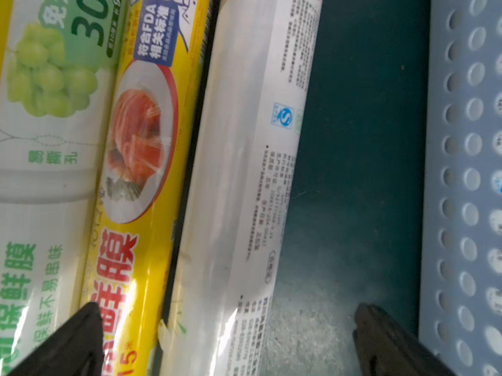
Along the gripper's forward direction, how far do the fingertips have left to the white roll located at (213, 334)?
0.014m.
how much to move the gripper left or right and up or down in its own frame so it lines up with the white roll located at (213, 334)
0.008m to the left / 0.027m down.
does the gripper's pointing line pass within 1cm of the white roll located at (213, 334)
Nope.
